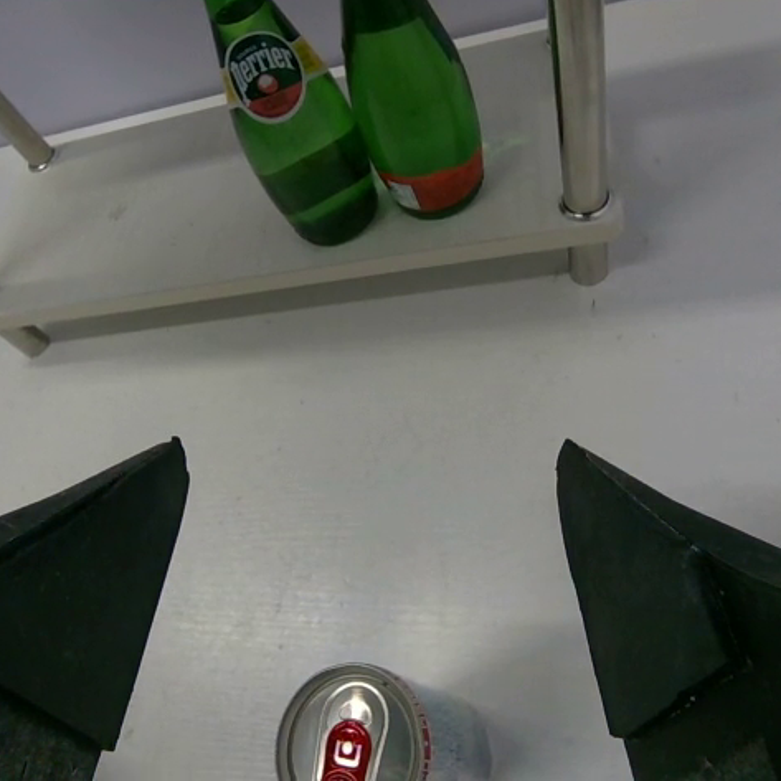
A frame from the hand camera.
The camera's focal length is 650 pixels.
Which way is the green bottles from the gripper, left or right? Left.
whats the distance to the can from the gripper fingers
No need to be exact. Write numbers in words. Eleven centimetres.
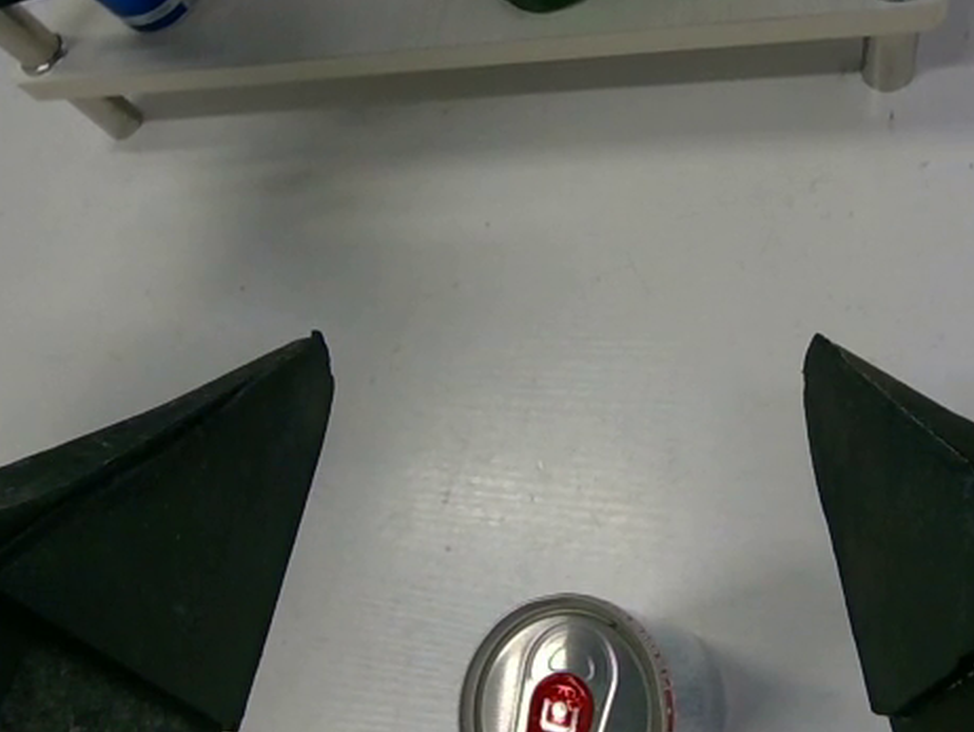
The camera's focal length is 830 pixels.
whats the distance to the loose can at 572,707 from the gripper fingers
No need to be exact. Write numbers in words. Ten centimetres.
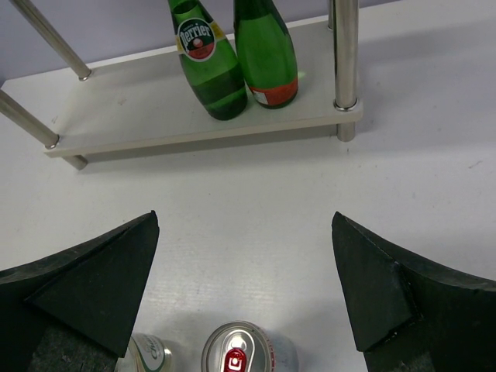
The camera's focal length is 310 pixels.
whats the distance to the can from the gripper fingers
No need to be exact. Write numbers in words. Eleven centimetres.
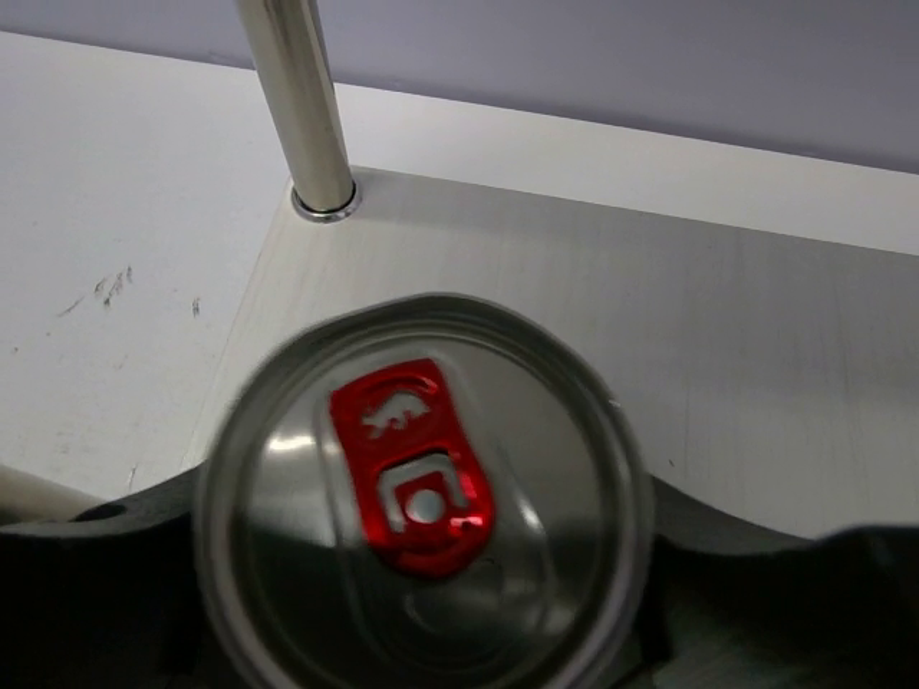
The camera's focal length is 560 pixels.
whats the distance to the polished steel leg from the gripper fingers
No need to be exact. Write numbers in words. Twelve centimetres.
